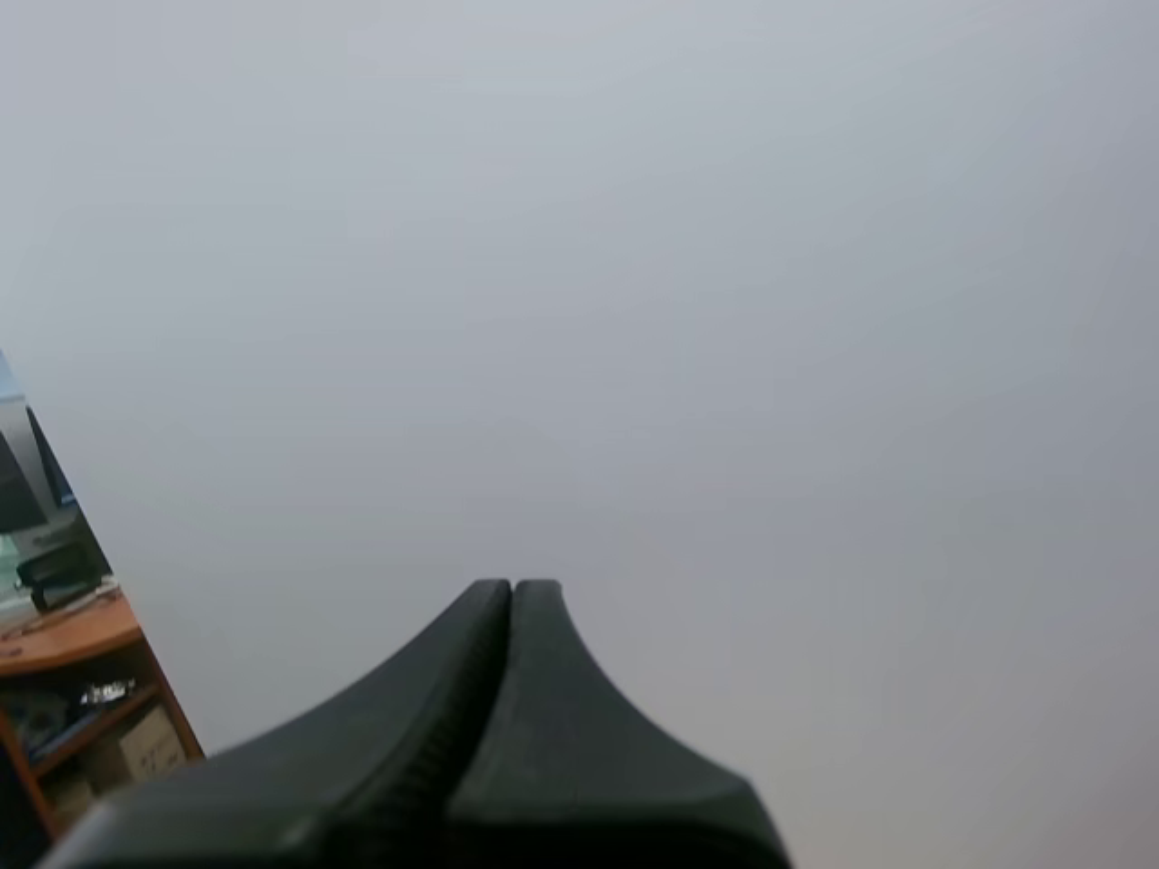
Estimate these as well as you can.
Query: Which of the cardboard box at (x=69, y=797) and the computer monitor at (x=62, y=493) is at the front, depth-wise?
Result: cardboard box
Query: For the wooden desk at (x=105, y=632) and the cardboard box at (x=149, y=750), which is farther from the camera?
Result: cardboard box
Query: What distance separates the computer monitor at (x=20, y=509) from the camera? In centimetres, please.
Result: 218.1
